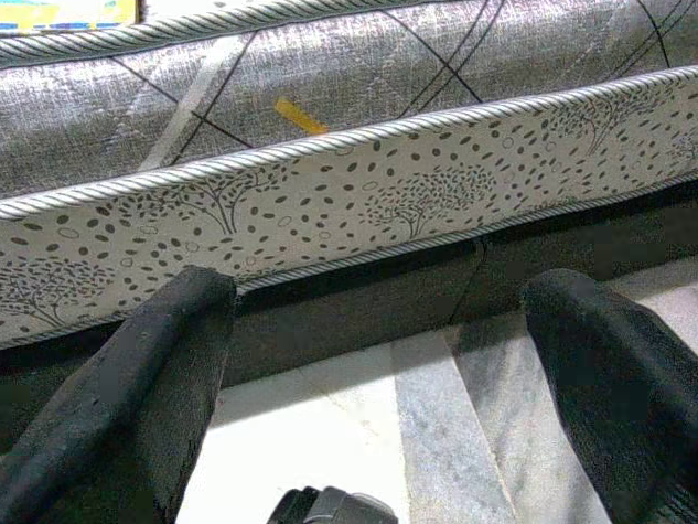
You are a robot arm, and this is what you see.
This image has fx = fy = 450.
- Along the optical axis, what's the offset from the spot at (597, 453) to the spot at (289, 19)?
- 6.0 inches
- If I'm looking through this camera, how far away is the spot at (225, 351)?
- 3.9 inches
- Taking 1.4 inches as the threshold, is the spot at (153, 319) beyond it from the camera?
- yes
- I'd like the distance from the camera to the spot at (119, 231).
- 10.5 inches
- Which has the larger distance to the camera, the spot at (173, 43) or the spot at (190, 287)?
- the spot at (173, 43)
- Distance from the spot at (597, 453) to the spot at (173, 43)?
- 9.4 inches
